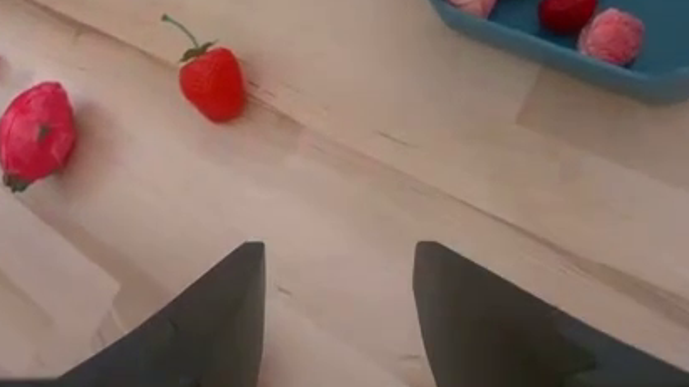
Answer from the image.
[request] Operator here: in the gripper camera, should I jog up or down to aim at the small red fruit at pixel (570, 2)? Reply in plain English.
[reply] I'd say up.
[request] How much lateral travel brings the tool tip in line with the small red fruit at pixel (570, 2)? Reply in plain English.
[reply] 4.7 inches to the right or so.
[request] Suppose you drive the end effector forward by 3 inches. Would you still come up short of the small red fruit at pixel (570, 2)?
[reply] yes
